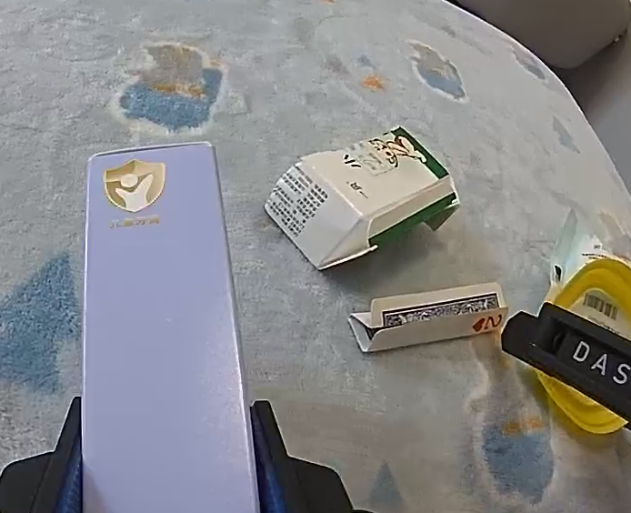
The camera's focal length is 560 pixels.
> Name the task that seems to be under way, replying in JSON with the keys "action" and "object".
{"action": "holding or moving with a gripper", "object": "long lilac box"}
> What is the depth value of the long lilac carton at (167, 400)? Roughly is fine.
~4 in
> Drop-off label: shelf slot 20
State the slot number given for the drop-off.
The drop-off is shelf slot 20.
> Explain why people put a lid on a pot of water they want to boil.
A lid keeps heat and steam in, so the water boils sooner.
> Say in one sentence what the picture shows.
A gripper with black jaws holds a long lilac box over a pale patterned fabric surface, with a white and green carton, a folded card and a yellow object nearby.
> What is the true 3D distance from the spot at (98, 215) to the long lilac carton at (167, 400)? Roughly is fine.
~2 in
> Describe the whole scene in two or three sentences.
A pale grey fabric surface with blue and orange patches is seen from above, with a lilac box bearing a gold shield emblem between two black jaws. A white and green carton and a folded playing card lie to the right of the box. At the right edge are a round yellow object and a black part with white letters on it.
